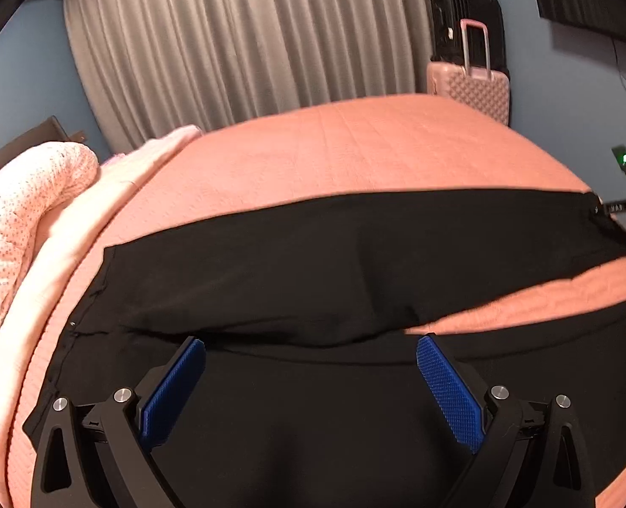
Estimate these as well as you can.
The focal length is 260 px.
> Of point (144, 229) and point (120, 348), which has the smaller depth?
a. point (144, 229)
b. point (120, 348)
b.
> Which is further off, point (278, 197) or the pink quilted bed @ (375, 150)?
a. point (278, 197)
b. the pink quilted bed @ (375, 150)
b.
> Give me the depth of point (352, 67).
a. 56 centimeters
b. 116 centimeters
b.
> Point (307, 73) vs point (235, 473), which is nearer the lens?
a. point (307, 73)
b. point (235, 473)
b.
> What's the distance between point (517, 215) and the pink quilted bed @ (375, 150)?
a. 27 centimeters
b. 5 centimeters
c. 16 centimeters
d. 9 centimeters
a.
